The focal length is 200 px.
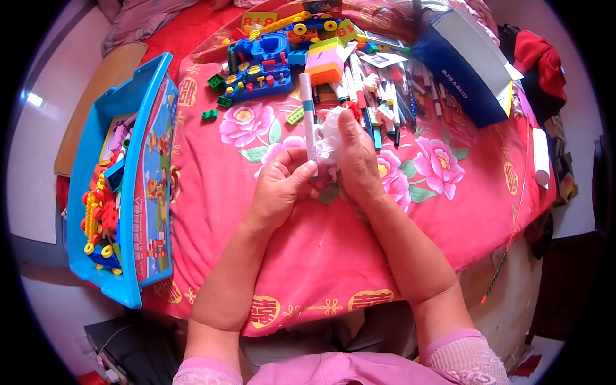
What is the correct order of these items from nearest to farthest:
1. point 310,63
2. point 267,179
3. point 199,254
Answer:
point 267,179 < point 199,254 < point 310,63

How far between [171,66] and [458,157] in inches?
29.84

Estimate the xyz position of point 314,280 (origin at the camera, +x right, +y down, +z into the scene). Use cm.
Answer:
(0.9, 13.5, 25.9)

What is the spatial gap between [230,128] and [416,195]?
33.7 centimetres

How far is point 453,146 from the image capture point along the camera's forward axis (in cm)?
29.9

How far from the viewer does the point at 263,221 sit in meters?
0.23

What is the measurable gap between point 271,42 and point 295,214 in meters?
0.34

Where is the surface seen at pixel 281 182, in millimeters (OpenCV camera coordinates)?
(-32, -5, 233)

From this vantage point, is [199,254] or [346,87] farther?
[346,87]

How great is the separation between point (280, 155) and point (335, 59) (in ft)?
0.70

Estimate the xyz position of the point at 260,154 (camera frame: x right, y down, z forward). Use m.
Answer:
(-0.075, -0.050, 0.305)

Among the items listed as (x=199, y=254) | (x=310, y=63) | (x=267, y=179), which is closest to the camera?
(x=267, y=179)

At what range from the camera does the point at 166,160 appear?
0.28 meters

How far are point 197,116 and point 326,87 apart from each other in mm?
260

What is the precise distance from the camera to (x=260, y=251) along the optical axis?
0.828ft

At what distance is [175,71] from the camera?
0.39m

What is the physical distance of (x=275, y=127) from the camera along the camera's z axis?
0.32 m

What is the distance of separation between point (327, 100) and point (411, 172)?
0.19 metres

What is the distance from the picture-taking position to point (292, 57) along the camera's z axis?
0.31 metres

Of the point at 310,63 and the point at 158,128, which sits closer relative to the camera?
the point at 158,128

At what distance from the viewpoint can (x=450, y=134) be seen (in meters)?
0.31

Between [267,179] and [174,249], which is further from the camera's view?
[174,249]

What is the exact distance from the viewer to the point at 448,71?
0.30m
